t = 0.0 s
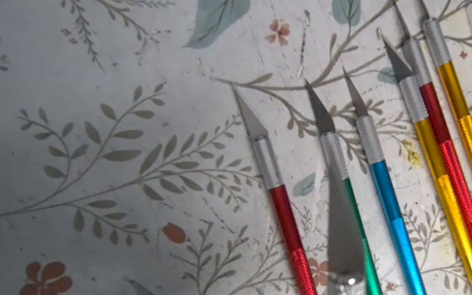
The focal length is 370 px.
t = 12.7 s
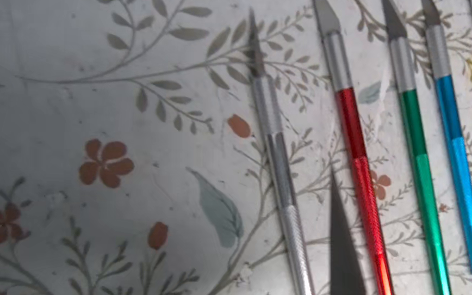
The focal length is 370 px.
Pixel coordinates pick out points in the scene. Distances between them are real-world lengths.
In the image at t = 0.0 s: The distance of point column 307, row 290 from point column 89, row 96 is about 112 mm.
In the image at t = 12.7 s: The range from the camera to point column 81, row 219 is 145 mm.
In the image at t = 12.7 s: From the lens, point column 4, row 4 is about 148 mm away.
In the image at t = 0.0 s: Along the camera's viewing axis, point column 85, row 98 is 167 mm out.
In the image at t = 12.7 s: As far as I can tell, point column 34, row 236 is 144 mm from the camera.
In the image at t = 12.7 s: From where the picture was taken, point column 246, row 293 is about 146 mm away.
